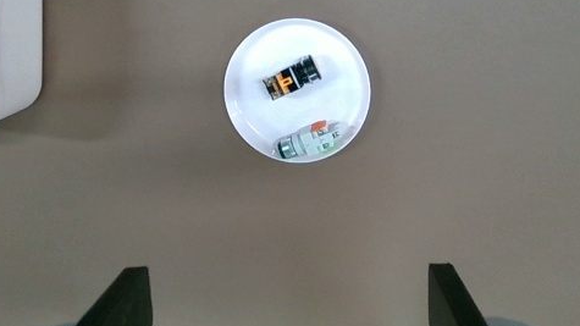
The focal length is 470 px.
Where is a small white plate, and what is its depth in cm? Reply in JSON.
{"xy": [340, 97], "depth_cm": 60.0}
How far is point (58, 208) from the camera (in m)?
0.668
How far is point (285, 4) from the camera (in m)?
0.589
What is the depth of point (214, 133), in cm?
63.0
